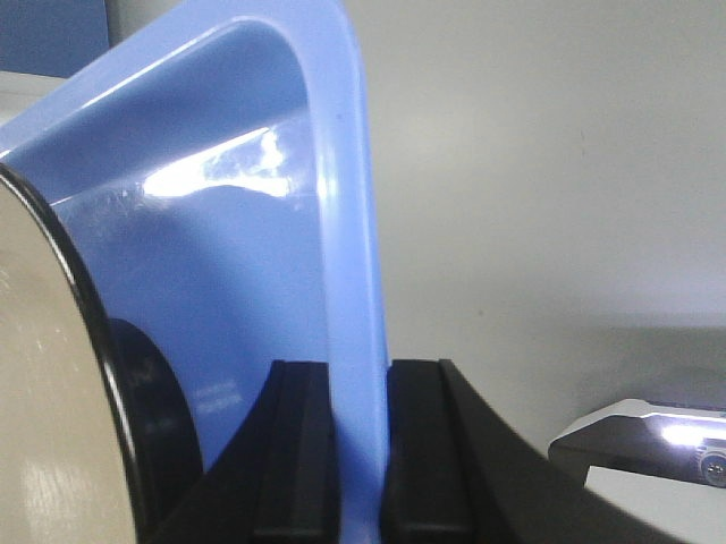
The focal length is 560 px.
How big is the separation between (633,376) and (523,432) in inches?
9.96

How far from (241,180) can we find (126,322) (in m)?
0.09

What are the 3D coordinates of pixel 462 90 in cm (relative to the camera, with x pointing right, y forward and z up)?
(19.7, 110.8, 32.3)

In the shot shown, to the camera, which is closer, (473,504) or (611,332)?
(473,504)

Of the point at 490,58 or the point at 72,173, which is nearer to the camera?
the point at 72,173

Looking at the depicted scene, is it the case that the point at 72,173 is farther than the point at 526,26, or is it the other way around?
the point at 526,26

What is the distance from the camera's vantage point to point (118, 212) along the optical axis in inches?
8.16

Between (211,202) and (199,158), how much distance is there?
1.5 centimetres

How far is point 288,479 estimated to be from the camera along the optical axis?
80mm

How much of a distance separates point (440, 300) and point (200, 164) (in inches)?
42.02

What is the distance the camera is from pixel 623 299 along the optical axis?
1021 millimetres

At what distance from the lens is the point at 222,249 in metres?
0.18

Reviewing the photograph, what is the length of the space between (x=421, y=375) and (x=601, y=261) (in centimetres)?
102.3

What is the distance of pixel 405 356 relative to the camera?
1.30 meters

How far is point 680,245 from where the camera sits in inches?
38.00

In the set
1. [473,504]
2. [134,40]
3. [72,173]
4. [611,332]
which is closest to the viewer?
[473,504]

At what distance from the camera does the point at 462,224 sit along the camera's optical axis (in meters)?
1.10

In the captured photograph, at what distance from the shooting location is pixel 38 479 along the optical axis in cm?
19.8

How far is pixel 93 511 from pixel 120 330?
6.8cm

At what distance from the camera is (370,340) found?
0.362 ft

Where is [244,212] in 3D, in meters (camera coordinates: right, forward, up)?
(-0.036, 0.173, 0.013)

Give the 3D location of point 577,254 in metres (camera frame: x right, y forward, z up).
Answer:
(0.407, 1.065, -0.002)

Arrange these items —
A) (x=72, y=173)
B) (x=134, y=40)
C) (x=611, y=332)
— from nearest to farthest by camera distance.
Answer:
(x=134, y=40) → (x=72, y=173) → (x=611, y=332)
